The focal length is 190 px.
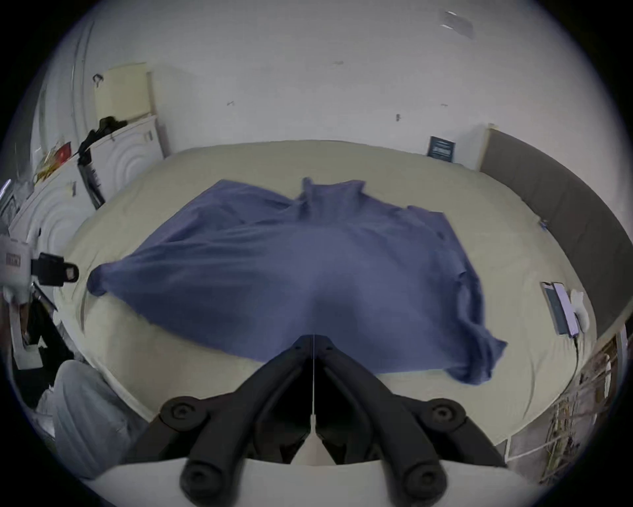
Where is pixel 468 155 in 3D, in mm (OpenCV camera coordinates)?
(965, -626, 822)

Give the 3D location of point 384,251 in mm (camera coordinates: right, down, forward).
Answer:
(99, -3, 259)

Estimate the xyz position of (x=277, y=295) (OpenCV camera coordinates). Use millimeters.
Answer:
(-45, 49, 210)

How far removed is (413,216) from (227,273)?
1.105 feet

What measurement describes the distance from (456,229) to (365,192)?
0.734 ft

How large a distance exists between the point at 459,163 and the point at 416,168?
2.115ft

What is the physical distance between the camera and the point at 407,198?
408mm

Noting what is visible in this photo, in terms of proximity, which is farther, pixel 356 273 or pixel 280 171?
pixel 280 171

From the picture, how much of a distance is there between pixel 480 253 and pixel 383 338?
0.947ft

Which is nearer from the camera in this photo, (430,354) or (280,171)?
(430,354)

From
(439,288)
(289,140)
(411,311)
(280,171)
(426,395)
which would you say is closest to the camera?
(426,395)

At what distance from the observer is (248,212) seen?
0.330 meters

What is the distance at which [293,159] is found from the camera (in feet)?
1.968

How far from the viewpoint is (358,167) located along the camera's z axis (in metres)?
0.551

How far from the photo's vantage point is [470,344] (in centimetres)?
17.0

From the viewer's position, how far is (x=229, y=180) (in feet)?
1.504

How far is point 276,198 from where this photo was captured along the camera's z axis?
369 mm

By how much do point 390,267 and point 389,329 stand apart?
86 mm

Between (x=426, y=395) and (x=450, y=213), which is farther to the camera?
(x=450, y=213)

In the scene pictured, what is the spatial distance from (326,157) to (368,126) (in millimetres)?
499

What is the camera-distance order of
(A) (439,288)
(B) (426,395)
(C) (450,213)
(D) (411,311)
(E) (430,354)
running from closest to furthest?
1. (B) (426,395)
2. (E) (430,354)
3. (D) (411,311)
4. (A) (439,288)
5. (C) (450,213)

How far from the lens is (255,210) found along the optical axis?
1.094ft

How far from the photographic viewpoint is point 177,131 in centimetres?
92.4
